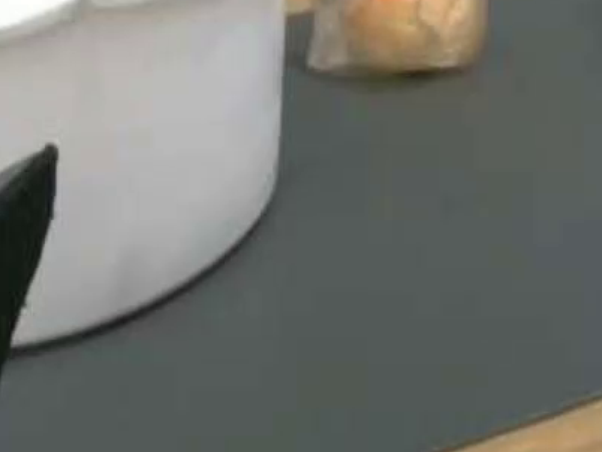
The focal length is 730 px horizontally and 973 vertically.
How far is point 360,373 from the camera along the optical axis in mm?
241

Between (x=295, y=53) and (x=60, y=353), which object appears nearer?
(x=60, y=353)

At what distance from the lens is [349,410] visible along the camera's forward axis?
0.228 metres

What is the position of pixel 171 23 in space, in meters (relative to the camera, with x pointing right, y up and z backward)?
(-0.042, 0.050, -0.236)

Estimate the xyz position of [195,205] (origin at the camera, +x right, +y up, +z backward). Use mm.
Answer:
(-40, 6, -275)

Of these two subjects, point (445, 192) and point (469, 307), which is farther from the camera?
point (445, 192)

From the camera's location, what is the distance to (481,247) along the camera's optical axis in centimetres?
28.8

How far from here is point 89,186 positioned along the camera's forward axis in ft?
0.811

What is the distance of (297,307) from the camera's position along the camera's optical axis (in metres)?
0.271

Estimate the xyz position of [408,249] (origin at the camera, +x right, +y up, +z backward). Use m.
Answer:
(0.043, -0.007, -0.293)

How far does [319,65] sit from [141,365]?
23.4 centimetres

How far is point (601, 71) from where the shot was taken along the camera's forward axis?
1.353 feet

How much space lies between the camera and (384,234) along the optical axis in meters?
0.303

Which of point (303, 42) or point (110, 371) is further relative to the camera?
point (303, 42)

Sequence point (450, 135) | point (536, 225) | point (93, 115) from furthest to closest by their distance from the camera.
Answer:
point (450, 135) > point (536, 225) > point (93, 115)

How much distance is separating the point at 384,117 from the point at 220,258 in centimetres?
13.1

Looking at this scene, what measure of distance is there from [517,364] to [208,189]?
0.397 ft

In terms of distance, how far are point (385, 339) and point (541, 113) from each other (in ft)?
0.565

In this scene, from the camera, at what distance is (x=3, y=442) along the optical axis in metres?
0.235

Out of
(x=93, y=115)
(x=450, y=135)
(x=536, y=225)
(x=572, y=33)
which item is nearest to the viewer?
(x=93, y=115)

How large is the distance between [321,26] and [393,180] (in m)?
0.138

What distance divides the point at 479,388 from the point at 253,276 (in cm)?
9.9

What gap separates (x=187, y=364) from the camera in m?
0.254
